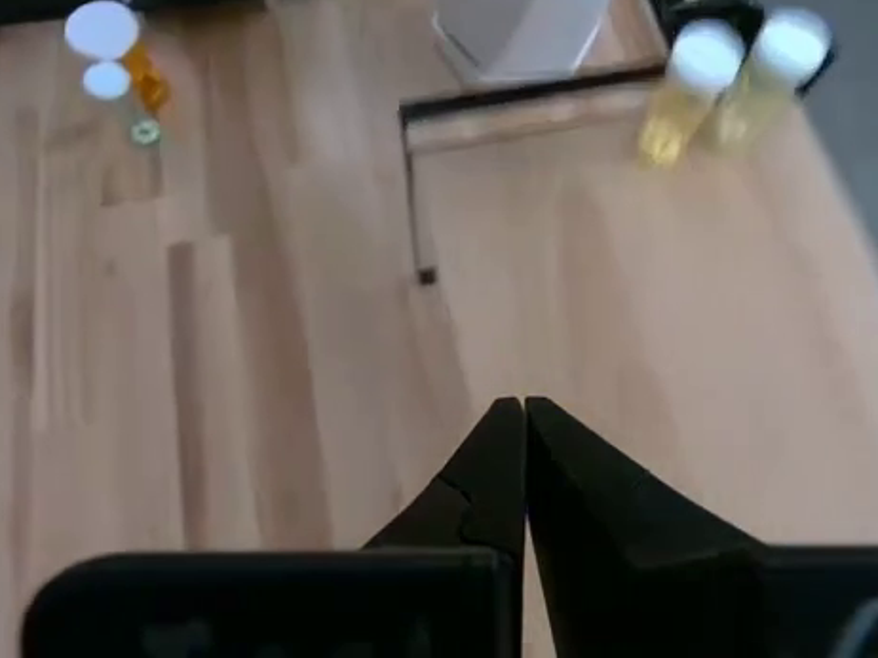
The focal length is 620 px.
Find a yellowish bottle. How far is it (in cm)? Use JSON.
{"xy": [707, 50], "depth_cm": 23.8}
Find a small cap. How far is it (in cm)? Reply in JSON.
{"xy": [103, 23], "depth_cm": 40.9}
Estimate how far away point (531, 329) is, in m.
0.26
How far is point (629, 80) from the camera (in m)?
0.27
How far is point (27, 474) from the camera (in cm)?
37.3
